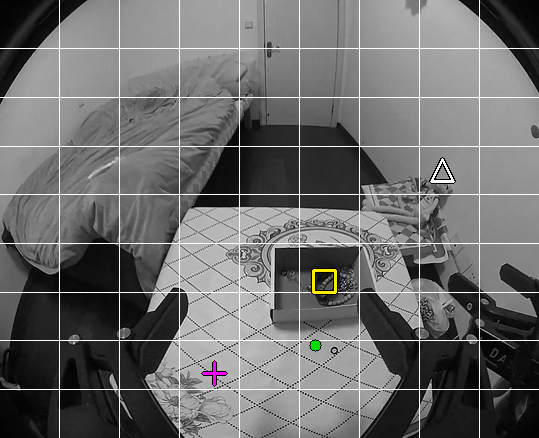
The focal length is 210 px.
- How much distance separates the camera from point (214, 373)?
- Approximately 27.7 cm.
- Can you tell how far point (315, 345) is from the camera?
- Approximately 31.3 cm.
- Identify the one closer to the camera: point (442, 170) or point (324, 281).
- Point (324, 281).
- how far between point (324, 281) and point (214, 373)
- Approximately 27.1 cm.
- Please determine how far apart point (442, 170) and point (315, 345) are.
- Approximately 99.0 cm.
